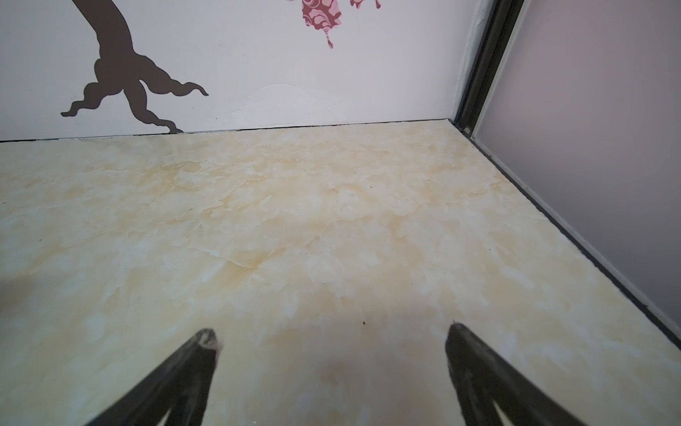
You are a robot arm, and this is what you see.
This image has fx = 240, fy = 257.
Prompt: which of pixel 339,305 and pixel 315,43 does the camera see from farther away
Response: Pixel 315,43.

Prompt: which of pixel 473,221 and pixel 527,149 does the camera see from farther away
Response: Pixel 527,149.

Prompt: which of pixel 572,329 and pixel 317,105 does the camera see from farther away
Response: Pixel 317,105.

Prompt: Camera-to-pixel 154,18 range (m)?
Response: 0.366 m.

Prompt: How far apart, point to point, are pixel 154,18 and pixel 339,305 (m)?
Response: 0.473 m.

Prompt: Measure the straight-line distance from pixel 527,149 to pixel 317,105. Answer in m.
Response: 0.351 m.

